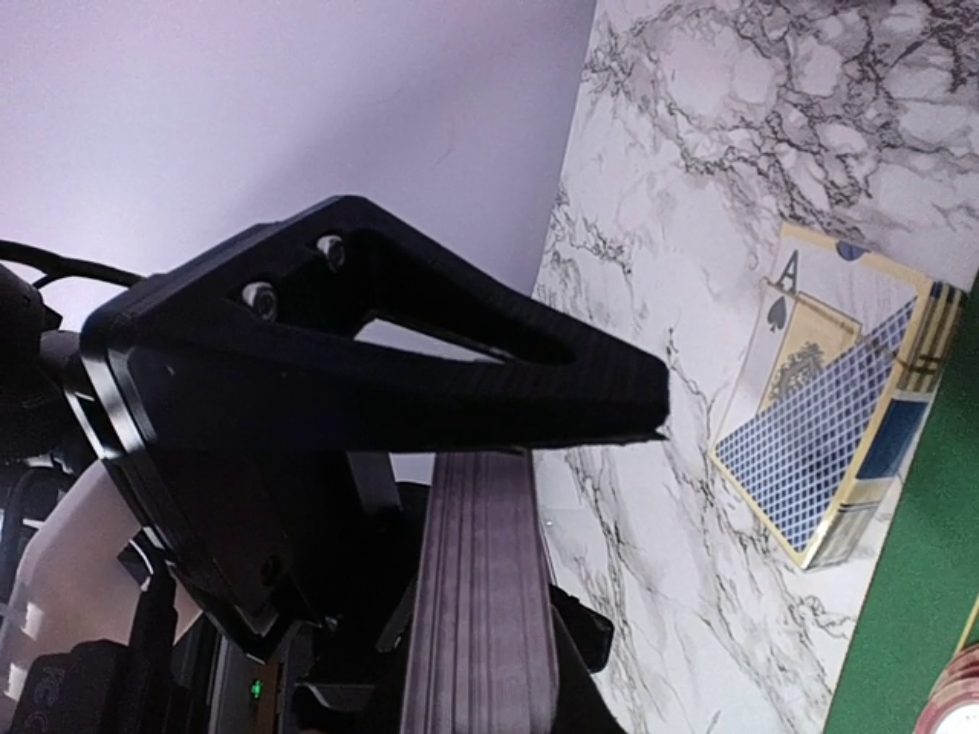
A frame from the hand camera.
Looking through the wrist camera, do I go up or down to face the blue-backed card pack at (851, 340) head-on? up
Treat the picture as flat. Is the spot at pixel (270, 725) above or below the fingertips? below
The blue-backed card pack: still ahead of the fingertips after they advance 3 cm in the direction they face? yes
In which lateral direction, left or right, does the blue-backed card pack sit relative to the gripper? right
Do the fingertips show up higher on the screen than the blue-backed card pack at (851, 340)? no
